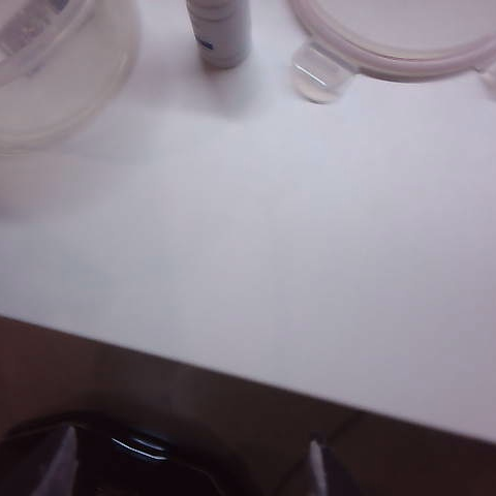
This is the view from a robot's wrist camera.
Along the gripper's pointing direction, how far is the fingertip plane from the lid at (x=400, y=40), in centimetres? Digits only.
22.9

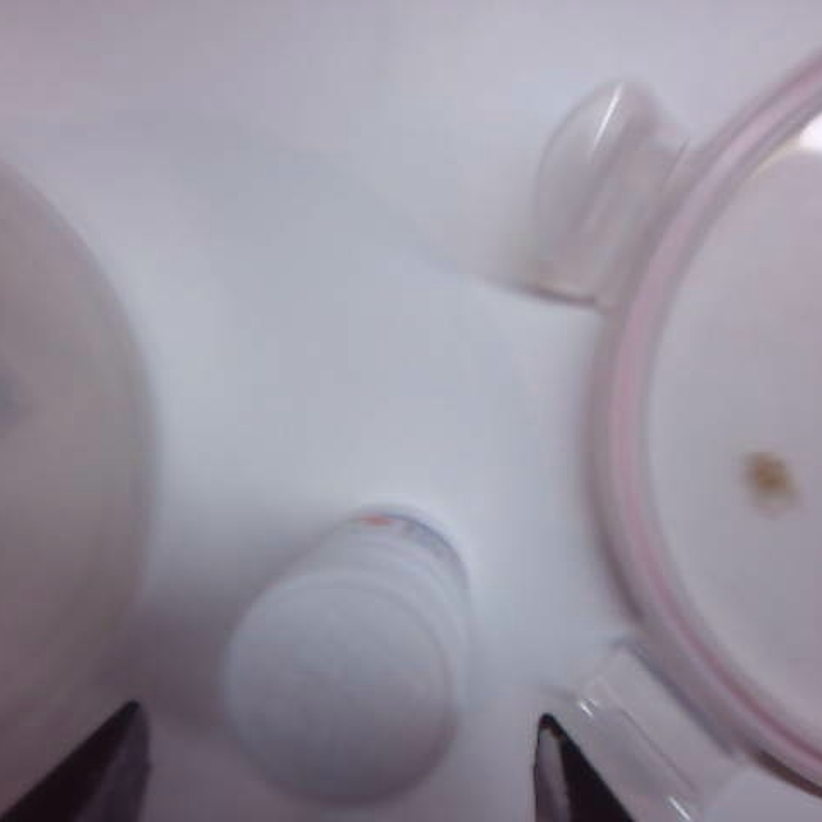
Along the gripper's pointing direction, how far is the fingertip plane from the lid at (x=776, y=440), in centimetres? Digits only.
6.9

